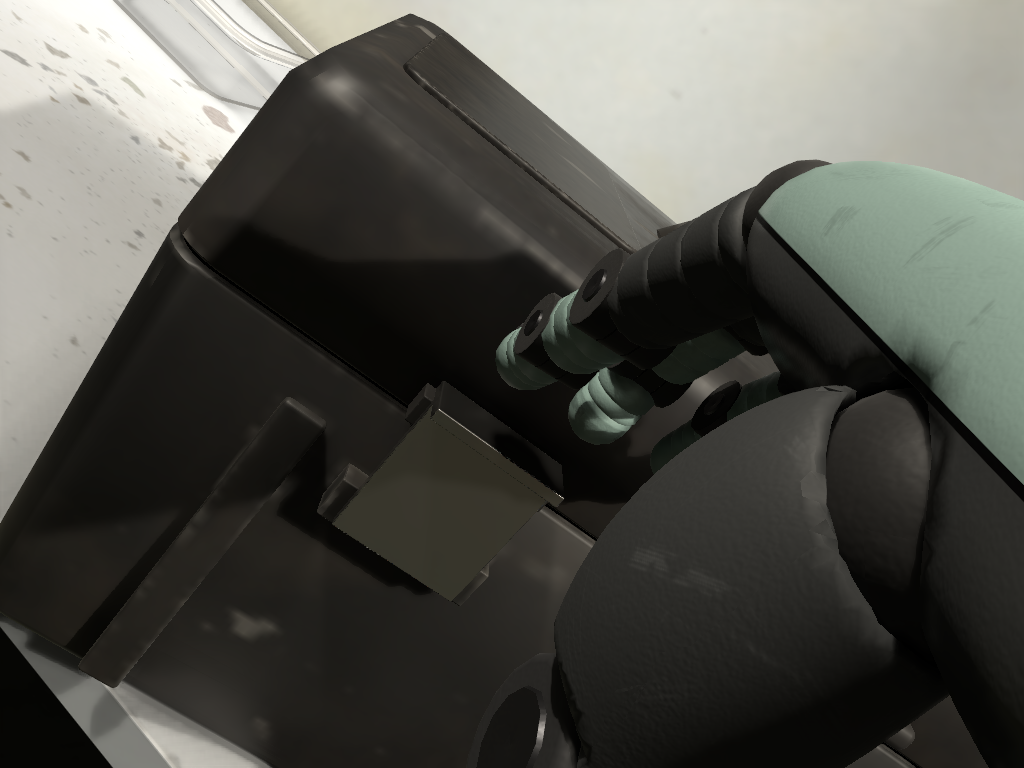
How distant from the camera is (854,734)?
7.8 centimetres

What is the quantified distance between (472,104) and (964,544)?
216 millimetres

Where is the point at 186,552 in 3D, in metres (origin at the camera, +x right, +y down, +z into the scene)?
(-0.082, 0.043, 0.242)

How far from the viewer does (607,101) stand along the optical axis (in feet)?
2.98

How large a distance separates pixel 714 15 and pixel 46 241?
650 mm

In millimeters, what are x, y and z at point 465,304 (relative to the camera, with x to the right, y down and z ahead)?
(-11, -18, 219)

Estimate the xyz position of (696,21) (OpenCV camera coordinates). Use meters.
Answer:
(0.168, -0.330, 0.873)

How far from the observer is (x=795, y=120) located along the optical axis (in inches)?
33.51

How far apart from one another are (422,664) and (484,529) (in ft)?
0.19

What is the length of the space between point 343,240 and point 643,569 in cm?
14.7

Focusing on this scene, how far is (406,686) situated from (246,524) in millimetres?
67

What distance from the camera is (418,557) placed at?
0.23m

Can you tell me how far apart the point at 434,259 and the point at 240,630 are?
0.390 feet

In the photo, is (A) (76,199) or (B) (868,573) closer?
(B) (868,573)

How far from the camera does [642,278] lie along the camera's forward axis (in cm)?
15.0

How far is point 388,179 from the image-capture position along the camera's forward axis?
0.683 feet

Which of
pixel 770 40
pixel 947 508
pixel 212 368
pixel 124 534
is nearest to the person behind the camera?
pixel 947 508

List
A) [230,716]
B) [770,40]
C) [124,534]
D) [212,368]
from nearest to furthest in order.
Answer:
[212,368] < [124,534] < [230,716] < [770,40]

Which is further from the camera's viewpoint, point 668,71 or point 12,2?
point 668,71

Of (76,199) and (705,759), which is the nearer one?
(705,759)

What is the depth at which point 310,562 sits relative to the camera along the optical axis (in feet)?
0.82

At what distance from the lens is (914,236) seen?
0.288 ft

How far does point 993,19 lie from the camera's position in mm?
789
